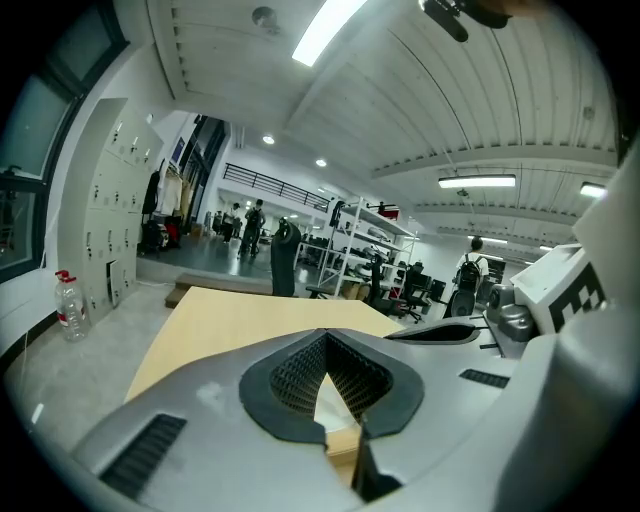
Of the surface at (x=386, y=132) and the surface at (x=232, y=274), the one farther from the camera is the surface at (x=232, y=274).
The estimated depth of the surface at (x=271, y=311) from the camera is 0.57 meters.
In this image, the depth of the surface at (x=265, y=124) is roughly 1.73 meters.
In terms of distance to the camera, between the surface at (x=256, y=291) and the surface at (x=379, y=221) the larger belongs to the surface at (x=379, y=221).
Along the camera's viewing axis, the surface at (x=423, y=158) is 1.86 meters out.
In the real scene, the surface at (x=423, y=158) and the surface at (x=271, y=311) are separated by 2.79 meters, point to point.
